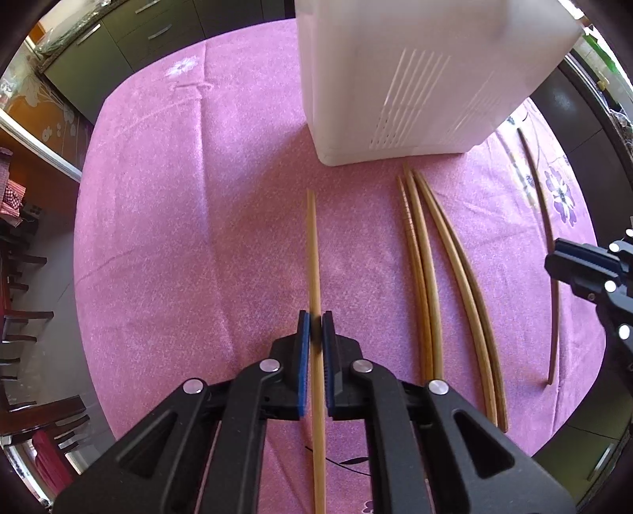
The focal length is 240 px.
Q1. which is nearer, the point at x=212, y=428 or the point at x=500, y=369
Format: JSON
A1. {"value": "point at x=212, y=428"}

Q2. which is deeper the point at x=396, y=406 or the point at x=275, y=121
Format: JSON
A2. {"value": "point at x=275, y=121"}

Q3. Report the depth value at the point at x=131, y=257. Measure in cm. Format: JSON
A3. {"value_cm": 14.5}

